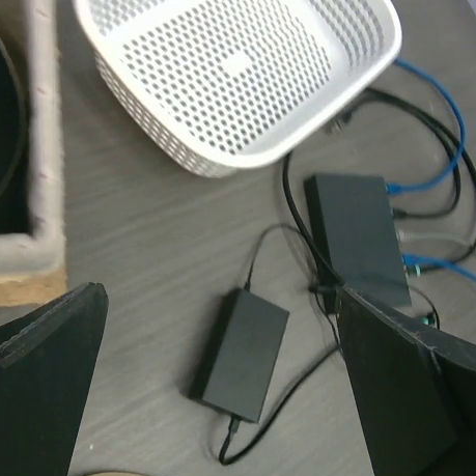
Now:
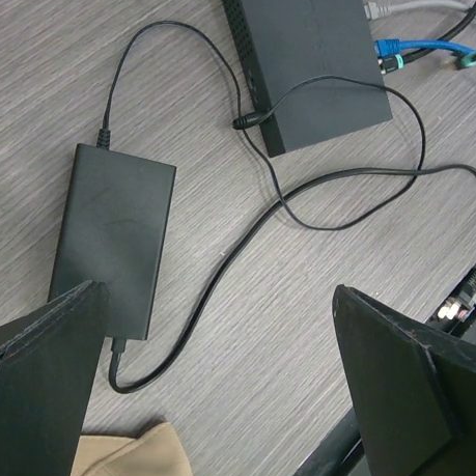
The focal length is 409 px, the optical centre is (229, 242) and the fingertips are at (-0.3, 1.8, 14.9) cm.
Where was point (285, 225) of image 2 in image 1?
[339, 364]
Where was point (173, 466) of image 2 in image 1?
out of view
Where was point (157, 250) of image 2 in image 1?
[272, 360]
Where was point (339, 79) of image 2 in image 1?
[378, 276]
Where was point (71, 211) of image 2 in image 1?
[228, 325]
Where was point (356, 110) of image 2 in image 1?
[388, 296]
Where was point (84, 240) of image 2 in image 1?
[233, 344]
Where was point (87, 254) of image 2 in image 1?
[233, 353]
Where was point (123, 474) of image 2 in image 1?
out of view
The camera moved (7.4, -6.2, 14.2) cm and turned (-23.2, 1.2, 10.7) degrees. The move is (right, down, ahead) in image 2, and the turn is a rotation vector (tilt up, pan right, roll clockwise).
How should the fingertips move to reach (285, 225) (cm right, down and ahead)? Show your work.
Same point in image 1: (339, 364)
Lens distortion: small
Without the rotation = (339, 364) rotated by (23.2, -1.2, -10.7) degrees = (332, 175)
Parallax in y = 175 - 225 = -50 px
Pixels from centre = 175 - 242 = -67 px
Depth = (focal length * move down - pixels from centre * move ahead) / parallax = (409 * (-6.2) - (-67) * 14.2) / (-50) = (-2535.8 - (-951.4)) / (-50) = -1584.4 / (-50) = 31.7 cm
Right of the camera = (x - centre x) * depth / focal length = (285 - 229) * 31.7 / 409 = 4.3 cm
Down from the camera = (y - centre y) * depth / focal length = (225 - 242) * 31.7 / 409 = -1.3 cm
From the fingertips = (right, down, depth) - fingertips = (4.3, -1.3, 31.7) - (-0.3, 1.8, 14.9) = (4.6, -3.1, 16.8) cm
If I closed now, would that point be between the fingertips? no
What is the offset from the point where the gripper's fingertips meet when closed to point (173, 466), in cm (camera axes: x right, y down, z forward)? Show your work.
Same point in image 1: out of view, so can't triangulate
Estimated depth ≈ 25.6 cm
Right of the camera = (x - centre x) * depth / focal length = (173 - 229) * 25.6 / 409 = -3.5 cm
Down from the camera = (y - centre y) * depth / focal length = (466 - 242) * 25.6 / 409 = 14.0 cm
From the fingertips = (right, down, depth) - fingertips = (-3.5, 14.0, 25.6) - (-0.3, 1.8, 14.9) = (-3.2, 12.2, 10.7) cm
If I closed now, would that point be between the fingertips? no
